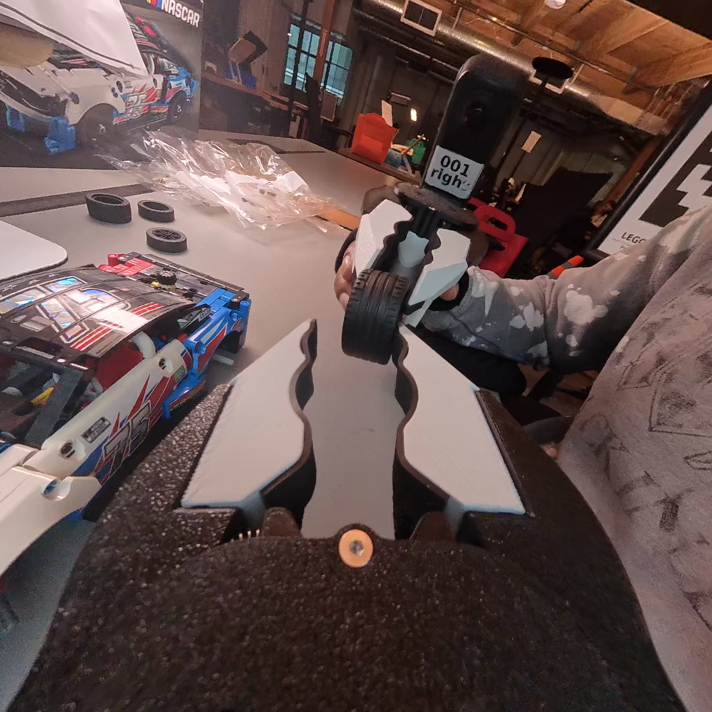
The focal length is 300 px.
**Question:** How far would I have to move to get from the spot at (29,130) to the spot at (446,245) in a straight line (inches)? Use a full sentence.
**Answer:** The distance separating the spot at (29,130) and the spot at (446,245) is roughly 22.8 in.

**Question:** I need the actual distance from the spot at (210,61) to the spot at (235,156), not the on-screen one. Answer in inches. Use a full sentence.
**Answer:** The Euclidean distance from the spot at (210,61) to the spot at (235,156) measures 113.6 in.

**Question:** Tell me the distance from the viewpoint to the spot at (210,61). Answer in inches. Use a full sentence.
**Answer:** Measured from the camera, the spot at (210,61) is 95.0 in away.

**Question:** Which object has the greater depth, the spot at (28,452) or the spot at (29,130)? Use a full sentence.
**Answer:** Of the spot at (28,452) and the spot at (29,130), the one farther from the camera is the spot at (29,130).

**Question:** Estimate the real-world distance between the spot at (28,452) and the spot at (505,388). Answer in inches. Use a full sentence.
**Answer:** distance from the spot at (28,452) to the spot at (505,388) is roughly 15.6 in

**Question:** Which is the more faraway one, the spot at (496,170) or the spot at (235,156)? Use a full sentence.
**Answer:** Of the spot at (496,170) and the spot at (235,156), the camera is farther from the spot at (496,170).

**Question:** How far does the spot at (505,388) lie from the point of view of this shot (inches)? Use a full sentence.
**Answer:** From the lens, the spot at (505,388) is about 14.2 in away.

